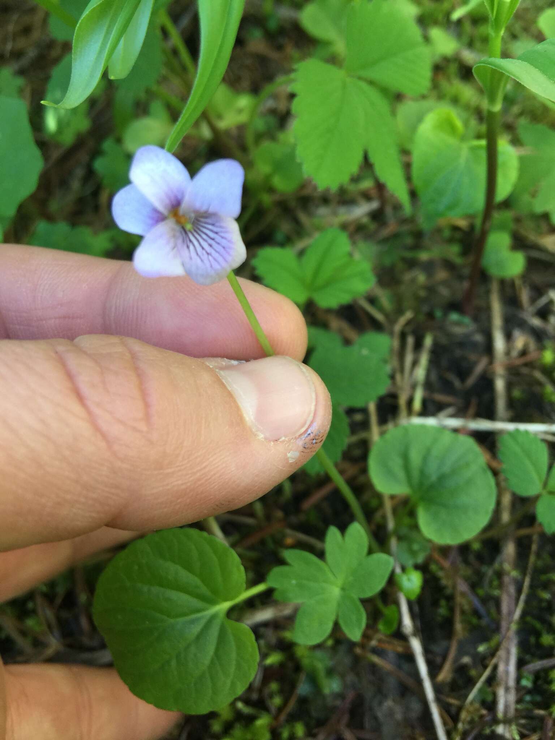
Of the marsh violet flower @ (183, 217) and the round green leaf @ (176, 621), which sits deeper in the scene? the round green leaf
How wide does the hand have to open to take the marsh violet flower @ (183, 217)? A rough figure will do. about 2 centimetres
For a two-finger grasp, how wide is the round green leaf @ (176, 621)? A rough figure will do. about 3 centimetres
Next, the distance between the round green leaf @ (176, 621) and the marsh violet flower @ (183, 217). A rough figure will do. about 7 centimetres
